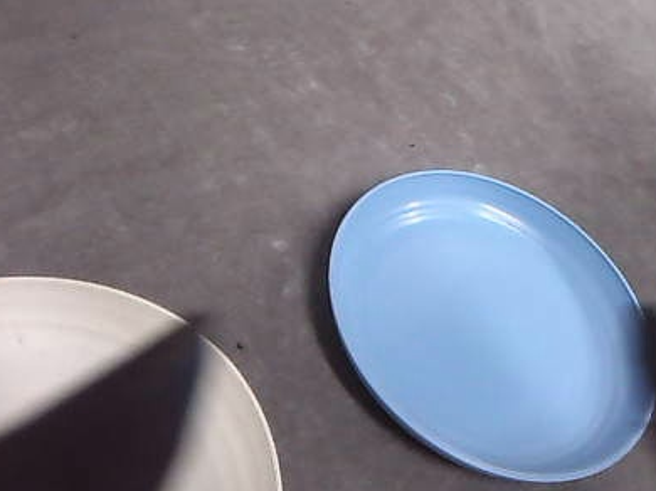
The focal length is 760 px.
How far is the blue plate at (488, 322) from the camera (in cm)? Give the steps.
Actual size ~ 19.7 cm
Edge pixels: (362, 197), (621, 456)
Size in pixels = sqrt((621 - 362)**2 + (456 - 197)**2) = 366 px
Depth = focal length * actual size / size in pixels = 760 * 19.7 / 366 = 40.9 cm
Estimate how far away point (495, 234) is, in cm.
50.2
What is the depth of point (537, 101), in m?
0.65
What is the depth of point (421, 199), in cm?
48.7
